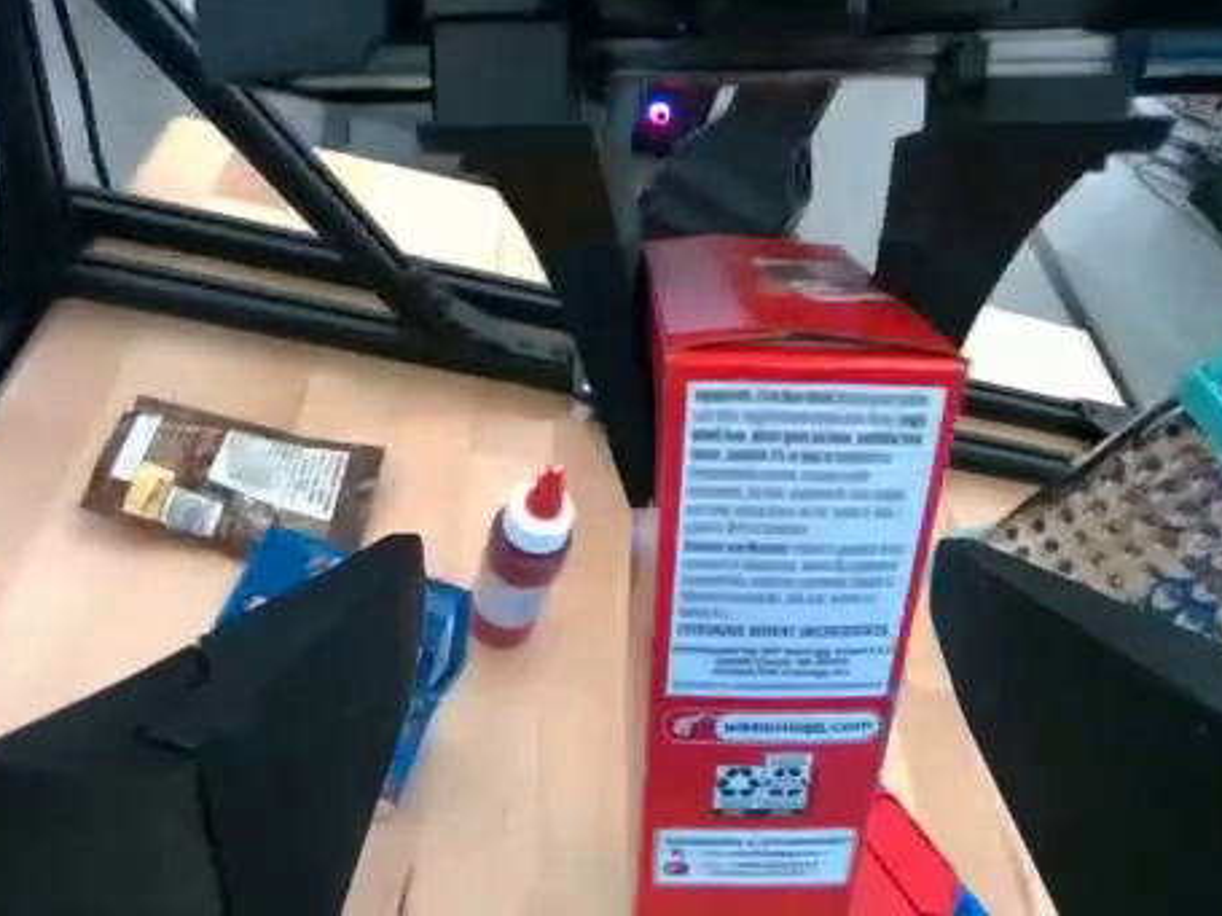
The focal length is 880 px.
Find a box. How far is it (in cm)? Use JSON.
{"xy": [809, 377], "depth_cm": 12.3}
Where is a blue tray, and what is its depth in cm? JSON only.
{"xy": [291, 557], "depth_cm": 28.3}
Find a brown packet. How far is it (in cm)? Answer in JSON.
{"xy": [200, 474], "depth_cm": 41.1}
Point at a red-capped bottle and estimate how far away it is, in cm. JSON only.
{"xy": [530, 541], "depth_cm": 35.5}
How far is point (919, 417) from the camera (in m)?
0.126
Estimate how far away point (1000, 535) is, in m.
0.489
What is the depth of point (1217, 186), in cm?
320.5
